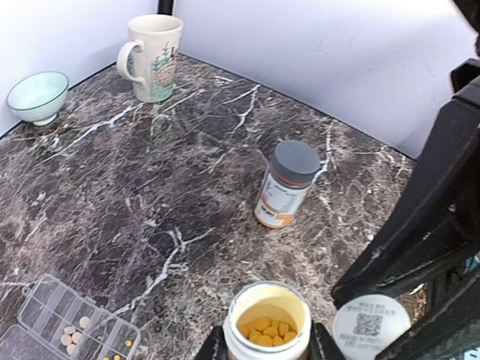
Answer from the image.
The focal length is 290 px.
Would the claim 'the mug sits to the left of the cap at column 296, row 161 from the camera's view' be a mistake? no
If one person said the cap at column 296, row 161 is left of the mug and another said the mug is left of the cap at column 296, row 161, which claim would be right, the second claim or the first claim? the second claim
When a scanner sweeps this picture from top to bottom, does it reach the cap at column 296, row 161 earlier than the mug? no
